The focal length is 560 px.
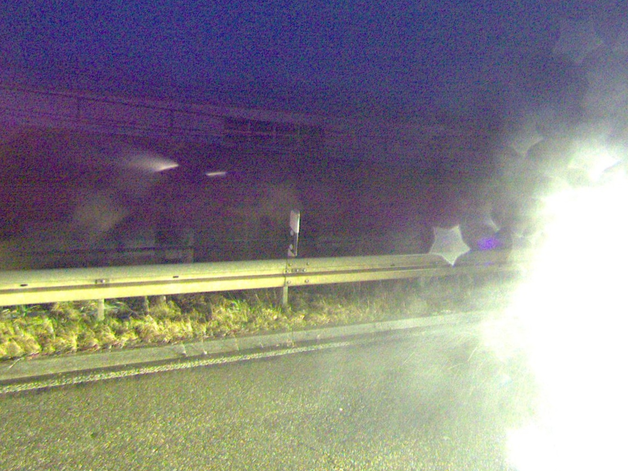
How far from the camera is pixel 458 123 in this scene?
29.2 meters

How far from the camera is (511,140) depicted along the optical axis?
101ft

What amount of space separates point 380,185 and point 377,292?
532 inches

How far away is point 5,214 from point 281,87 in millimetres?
12045

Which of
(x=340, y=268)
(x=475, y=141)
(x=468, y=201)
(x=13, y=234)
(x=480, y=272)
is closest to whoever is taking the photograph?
(x=340, y=268)

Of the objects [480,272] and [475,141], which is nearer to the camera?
[480,272]

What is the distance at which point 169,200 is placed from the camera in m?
18.5

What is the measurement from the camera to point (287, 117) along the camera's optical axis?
84.1ft

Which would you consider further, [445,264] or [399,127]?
[399,127]

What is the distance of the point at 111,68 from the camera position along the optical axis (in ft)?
72.6

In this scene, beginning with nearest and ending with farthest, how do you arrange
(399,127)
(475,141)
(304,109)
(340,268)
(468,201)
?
(340,268)
(468,201)
(304,109)
(399,127)
(475,141)

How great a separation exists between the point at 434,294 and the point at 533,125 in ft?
89.8

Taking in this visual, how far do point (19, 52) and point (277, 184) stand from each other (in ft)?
35.2

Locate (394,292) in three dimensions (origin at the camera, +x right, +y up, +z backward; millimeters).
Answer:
(1047, -702, -7141)

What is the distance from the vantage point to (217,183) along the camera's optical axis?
1900 cm

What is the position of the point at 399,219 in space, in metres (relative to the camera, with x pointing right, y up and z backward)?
(4.46, 0.79, -28.35)

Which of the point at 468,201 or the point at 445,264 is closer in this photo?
the point at 445,264

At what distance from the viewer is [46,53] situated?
69.8 feet

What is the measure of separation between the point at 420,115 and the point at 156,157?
16.0 meters

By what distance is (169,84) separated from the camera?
23.3 m

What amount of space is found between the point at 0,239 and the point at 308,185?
11.6m

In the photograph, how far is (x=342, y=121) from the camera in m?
26.6

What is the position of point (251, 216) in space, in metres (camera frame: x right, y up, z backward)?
(-3.28, 1.00, -30.17)
